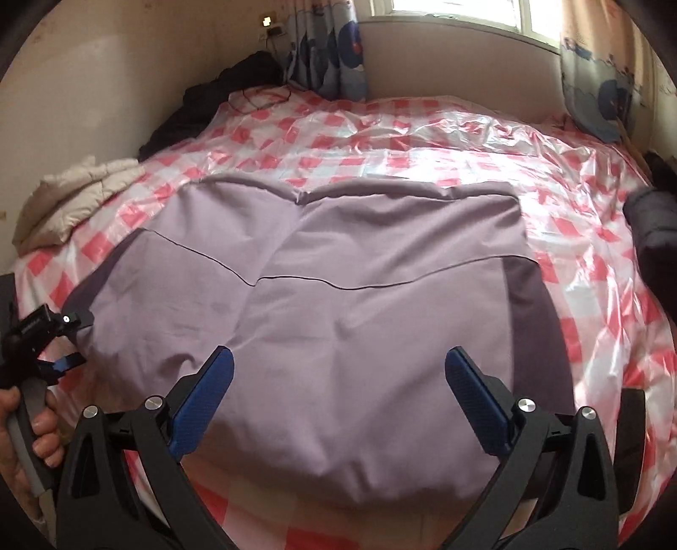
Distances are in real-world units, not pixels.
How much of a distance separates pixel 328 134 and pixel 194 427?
74.4 centimetres

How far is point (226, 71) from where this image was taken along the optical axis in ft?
2.418

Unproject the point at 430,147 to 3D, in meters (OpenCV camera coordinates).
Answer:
(0.242, -0.338, 0.592)

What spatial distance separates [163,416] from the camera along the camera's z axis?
60mm

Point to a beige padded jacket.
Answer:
[76,195]

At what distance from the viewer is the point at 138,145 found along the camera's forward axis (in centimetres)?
64.2

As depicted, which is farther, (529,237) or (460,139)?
(460,139)

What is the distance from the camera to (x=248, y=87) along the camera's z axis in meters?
0.737

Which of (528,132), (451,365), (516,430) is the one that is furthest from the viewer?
(528,132)

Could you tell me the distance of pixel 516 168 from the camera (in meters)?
0.479

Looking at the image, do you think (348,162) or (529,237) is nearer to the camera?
(529,237)

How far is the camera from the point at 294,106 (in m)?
0.751

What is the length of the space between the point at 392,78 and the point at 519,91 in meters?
0.557

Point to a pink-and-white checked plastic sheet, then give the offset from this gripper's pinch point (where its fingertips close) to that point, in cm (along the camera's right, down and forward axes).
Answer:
(423, 140), offset (22.9, -39.9, 47.2)

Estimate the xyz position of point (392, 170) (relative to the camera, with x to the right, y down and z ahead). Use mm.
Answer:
(119, -229, 522)

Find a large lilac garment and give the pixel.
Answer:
(339, 296)

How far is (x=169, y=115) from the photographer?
729 millimetres

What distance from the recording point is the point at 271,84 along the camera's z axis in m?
0.793

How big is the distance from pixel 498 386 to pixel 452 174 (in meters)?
0.514

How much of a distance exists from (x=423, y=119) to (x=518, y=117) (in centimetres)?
55.8
